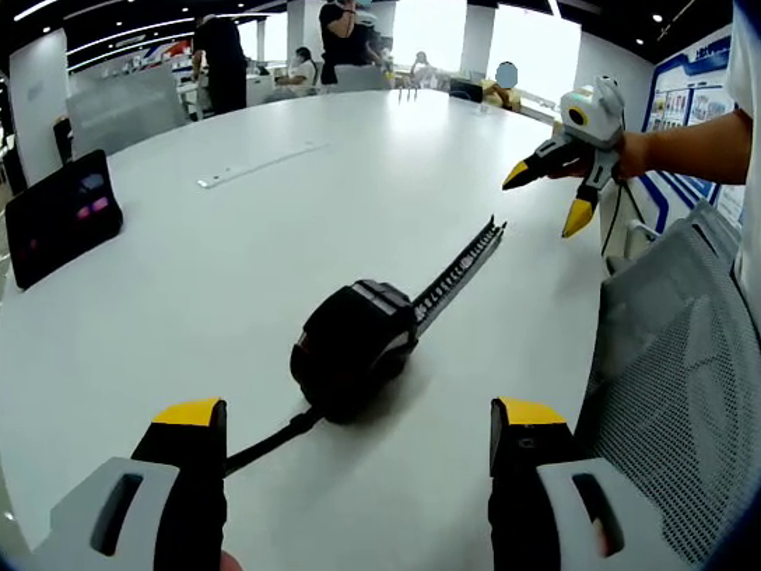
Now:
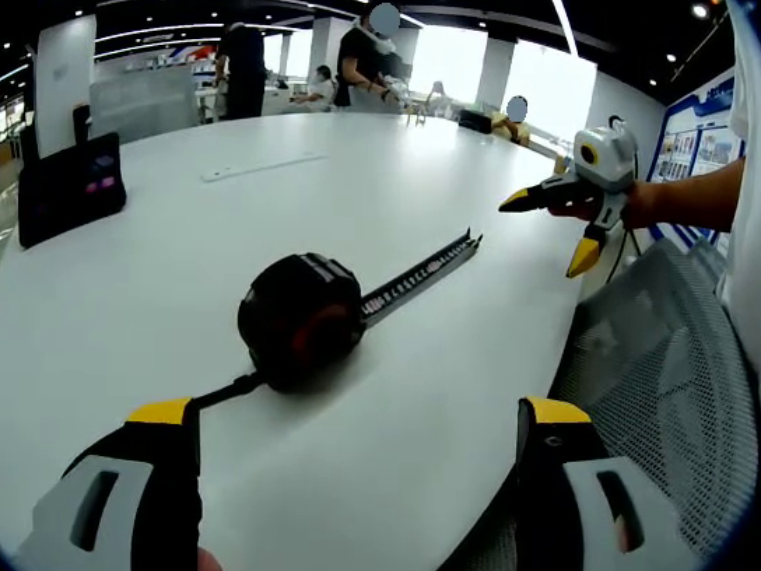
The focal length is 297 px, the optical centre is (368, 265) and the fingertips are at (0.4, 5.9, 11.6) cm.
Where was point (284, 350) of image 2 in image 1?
[344, 387]
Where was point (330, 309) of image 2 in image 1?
[394, 342]
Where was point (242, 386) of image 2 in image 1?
[300, 426]
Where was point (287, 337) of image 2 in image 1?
[347, 374]
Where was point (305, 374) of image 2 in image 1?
[365, 404]
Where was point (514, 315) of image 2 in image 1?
[550, 307]
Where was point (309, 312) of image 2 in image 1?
[373, 348]
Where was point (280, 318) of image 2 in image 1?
[340, 357]
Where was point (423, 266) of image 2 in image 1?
[456, 264]
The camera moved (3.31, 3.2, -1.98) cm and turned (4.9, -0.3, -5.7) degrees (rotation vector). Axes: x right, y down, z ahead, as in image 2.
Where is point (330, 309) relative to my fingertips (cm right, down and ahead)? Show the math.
Same point in image 1: (394, 342)
Lens distortion: small
Without the rotation = (394, 342) rotated by (-4.9, 0.3, 5.7) degrees = (387, 372)
Parallax in y = 372 - 309 = 63 px
Pixels from centre = 372 - 265 = 107 px
Depth = (focal length * move down - pixels from centre * move ahead) / parallax = (297 * 3.2 - 107 * (-1.98)) / 63 = (950.4 - (-211.86)) / 63 = 1162.26 / 63 = 18.4 cm
Right of the camera = (x - centre x) * depth / focal length = (330 - 368) * 18.4 / 297 = -2.4 cm
Down from the camera = (y - centre y) * depth / focal length = (309 - 265) * 18.4 / 297 = 2.7 cm
Offset = (right, down, depth) - fingertips = (-2.4, 2.7, 18.4) - (0.4, 5.9, 11.6) = (-2.8, -3.2, 6.8) cm
Would the fingertips close on that exact spot? no
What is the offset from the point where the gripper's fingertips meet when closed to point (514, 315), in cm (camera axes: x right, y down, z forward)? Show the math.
Same point in image 1: (550, 307)
Lens distortion: noticeable, but triangulation still works here
Without the rotation = (550, 307) rotated by (-4.9, 0.3, 5.7) degrees = (549, 352)
Parallax in y = 352 - 315 = 37 px
Pixels from centre = 352 - 265 = 87 px
Depth = (focal length * move down - pixels from centre * move ahead) / parallax = (297 * 3.2 - 87 * (-1.98)) / 37 = (950.4 - (-172.26)) / 37 = 1122.66 / 37 = 30.3 cm
Right of the camera ≈ 16.4 cm
Down from the camera ≈ 5.7 cm
Offset = (right, down, depth) - fingertips = (16.4, 5.7, 30.3) - (0.4, 5.9, 11.6) = (16.0, -0.2, 18.7) cm
Would the fingertips close on that exact spot? no
